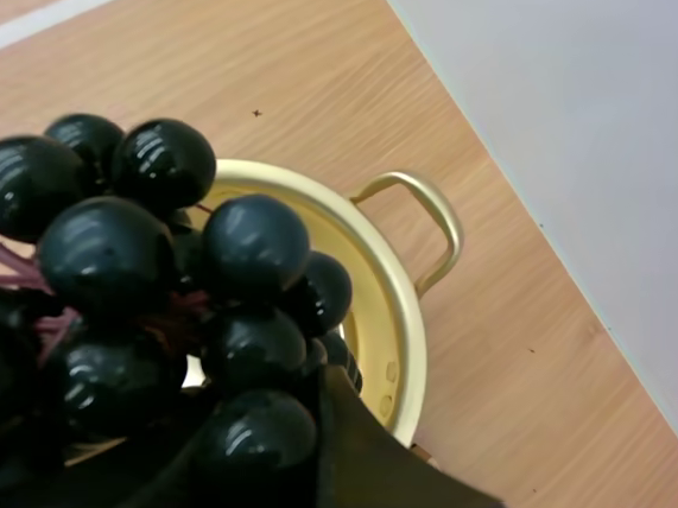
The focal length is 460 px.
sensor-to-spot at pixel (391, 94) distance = 11.6 inches
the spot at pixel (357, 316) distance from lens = 8.1 inches
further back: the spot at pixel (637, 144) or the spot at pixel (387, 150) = the spot at pixel (387, 150)
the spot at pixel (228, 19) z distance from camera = 11.0 inches
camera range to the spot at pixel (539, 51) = 10.0 inches
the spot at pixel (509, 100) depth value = 11.2 inches
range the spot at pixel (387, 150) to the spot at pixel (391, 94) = 1.5 inches
